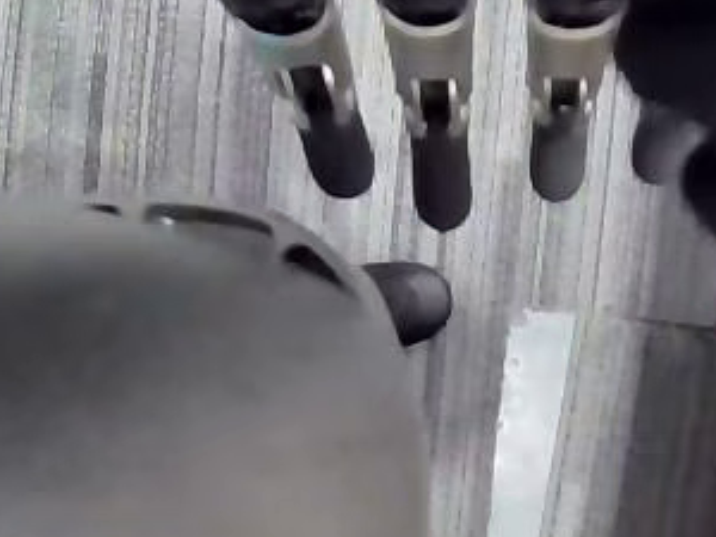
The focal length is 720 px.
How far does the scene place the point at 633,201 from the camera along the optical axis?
54.4cm

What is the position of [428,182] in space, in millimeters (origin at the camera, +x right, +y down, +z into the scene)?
(19, -22, 189)

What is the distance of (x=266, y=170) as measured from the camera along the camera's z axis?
22.84 inches

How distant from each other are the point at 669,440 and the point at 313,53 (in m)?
0.487

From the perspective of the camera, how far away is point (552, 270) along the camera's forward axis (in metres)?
0.550

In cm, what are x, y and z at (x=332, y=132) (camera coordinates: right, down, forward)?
(-0.5, -2.9, 16.4)

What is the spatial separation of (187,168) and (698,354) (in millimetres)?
417

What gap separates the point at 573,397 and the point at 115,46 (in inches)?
17.33

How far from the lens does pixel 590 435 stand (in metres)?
0.534

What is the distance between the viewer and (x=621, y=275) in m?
0.540

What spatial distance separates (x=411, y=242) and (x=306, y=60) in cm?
42.9

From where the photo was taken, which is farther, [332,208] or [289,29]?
[332,208]

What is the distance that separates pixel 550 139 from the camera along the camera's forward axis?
0.532 feet

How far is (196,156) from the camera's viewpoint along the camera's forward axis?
23.18 inches

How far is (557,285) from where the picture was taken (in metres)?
0.549

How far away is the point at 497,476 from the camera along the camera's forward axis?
0.546 metres

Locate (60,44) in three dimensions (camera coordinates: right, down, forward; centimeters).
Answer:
(-21.7, -16.7, 61.8)

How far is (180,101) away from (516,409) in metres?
0.347

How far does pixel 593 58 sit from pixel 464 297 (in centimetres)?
42.7
